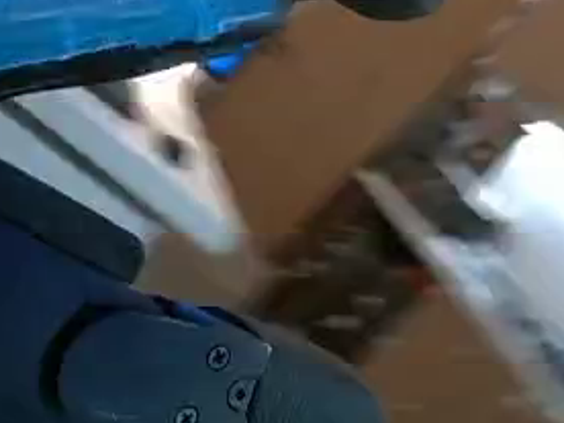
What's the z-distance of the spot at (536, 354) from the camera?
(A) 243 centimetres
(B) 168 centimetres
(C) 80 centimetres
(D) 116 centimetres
A
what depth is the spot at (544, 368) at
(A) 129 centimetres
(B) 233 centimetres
B
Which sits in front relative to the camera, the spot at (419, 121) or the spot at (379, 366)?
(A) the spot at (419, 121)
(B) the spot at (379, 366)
B
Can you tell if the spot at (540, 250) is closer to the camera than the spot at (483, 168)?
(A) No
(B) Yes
B
